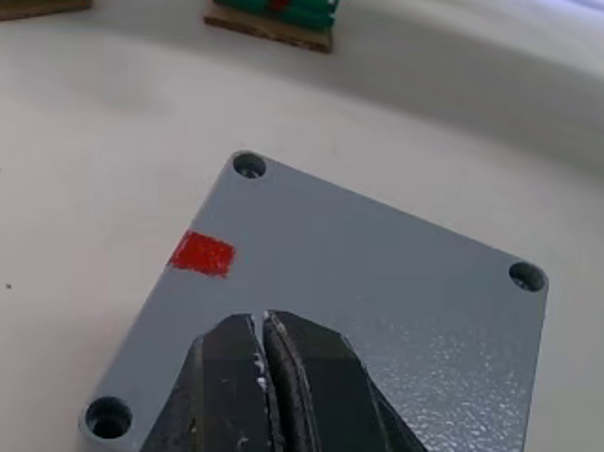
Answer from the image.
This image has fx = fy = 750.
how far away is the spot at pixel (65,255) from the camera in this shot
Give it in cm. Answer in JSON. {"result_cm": 18.8}
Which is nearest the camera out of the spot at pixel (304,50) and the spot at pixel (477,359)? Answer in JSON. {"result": "spot at pixel (477,359)"}
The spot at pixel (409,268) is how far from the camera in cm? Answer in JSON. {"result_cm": 15.3}
